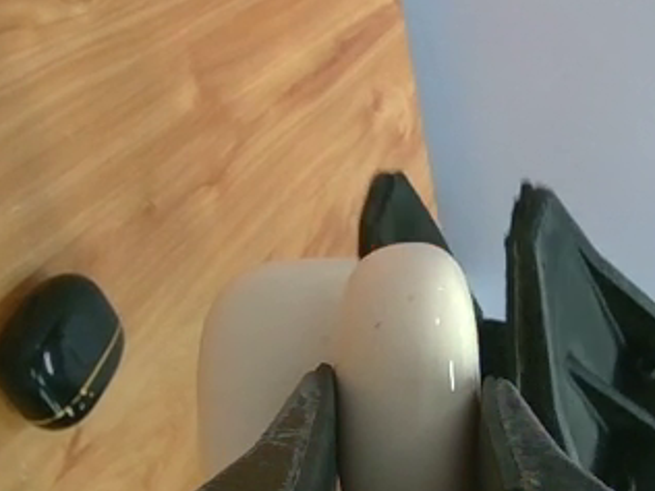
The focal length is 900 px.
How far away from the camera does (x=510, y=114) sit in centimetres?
79.5

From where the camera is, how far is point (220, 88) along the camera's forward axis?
47.1 centimetres

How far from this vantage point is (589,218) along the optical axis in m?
0.816

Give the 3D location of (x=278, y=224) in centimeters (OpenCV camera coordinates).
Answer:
(-2.7, -1.1, 52.7)

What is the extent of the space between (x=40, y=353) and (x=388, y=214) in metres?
0.182

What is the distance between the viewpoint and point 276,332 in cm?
15.8

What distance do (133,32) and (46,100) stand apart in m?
0.070

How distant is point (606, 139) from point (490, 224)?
0.456ft

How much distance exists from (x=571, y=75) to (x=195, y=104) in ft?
1.387

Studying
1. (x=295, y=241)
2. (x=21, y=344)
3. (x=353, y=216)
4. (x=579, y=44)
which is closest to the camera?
(x=21, y=344)

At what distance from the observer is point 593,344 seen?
0.187 meters

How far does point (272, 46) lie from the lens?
52.8 cm

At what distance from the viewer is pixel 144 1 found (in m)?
0.411

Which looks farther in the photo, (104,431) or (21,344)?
(104,431)

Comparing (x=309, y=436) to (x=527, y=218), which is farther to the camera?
(x=527, y=218)

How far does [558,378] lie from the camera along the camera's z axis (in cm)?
16.6

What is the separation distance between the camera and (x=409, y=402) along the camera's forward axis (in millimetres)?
133

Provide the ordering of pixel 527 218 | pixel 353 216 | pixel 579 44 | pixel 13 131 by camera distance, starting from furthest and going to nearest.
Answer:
1. pixel 579 44
2. pixel 353 216
3. pixel 13 131
4. pixel 527 218

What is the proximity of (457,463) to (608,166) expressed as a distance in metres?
0.704

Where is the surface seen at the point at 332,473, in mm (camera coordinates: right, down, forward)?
(1, 33, 127)

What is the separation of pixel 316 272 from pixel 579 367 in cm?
5.9

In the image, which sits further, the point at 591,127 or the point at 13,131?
the point at 591,127

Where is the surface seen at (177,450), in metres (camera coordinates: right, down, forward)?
(-0.068, 0.095, 0.420)
